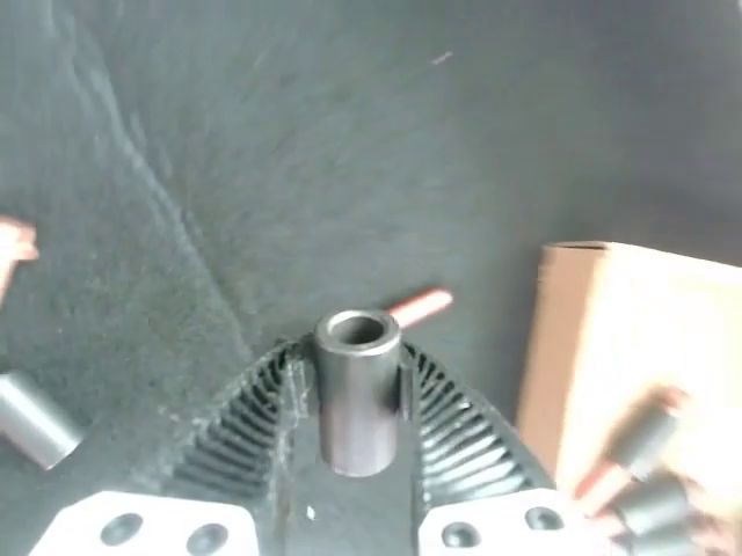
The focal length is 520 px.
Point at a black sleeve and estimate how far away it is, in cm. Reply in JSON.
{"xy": [357, 400], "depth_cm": 12.0}
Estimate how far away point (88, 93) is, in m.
0.20
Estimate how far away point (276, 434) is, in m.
0.10
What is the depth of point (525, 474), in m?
0.09
